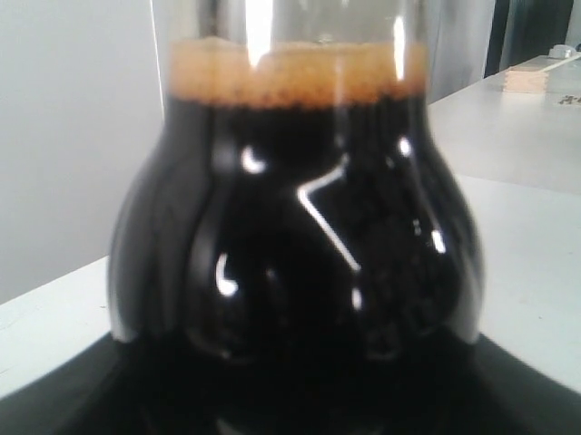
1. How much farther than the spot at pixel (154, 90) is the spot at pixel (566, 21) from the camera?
2.070 m
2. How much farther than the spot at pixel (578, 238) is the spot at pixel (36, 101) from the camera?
0.261 m
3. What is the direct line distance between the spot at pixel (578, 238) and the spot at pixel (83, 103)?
0.702 m
